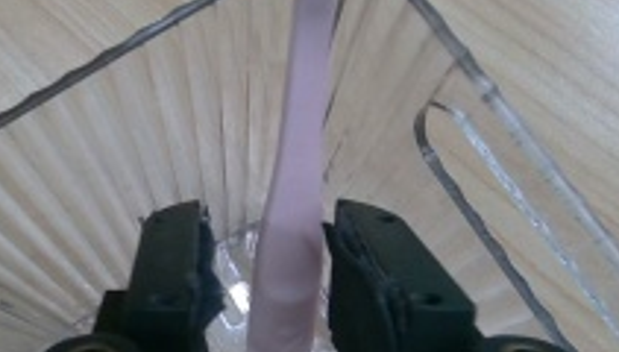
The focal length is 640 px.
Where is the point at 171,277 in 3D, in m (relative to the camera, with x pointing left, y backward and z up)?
(0.018, -0.081, -0.013)

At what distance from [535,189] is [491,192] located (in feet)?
0.047

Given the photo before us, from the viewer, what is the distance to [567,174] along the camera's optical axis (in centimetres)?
21.8

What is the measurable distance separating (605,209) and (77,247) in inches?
6.50

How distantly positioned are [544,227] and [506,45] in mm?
65

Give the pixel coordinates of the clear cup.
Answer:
(33, 230)

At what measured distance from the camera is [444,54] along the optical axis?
230 mm

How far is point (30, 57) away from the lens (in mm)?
212

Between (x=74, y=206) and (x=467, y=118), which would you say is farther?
(x=467, y=118)

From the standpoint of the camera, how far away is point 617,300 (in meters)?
0.204

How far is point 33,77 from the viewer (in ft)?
0.686

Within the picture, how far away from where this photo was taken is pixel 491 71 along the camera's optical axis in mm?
230

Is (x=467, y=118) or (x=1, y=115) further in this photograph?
(x=467, y=118)

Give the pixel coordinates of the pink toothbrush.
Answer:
[291, 230]

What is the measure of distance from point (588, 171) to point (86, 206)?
0.159m

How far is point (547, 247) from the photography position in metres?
0.207

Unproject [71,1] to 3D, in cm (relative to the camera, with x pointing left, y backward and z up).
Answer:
(8.5, -22.2, 6.3)

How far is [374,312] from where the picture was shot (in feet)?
0.269
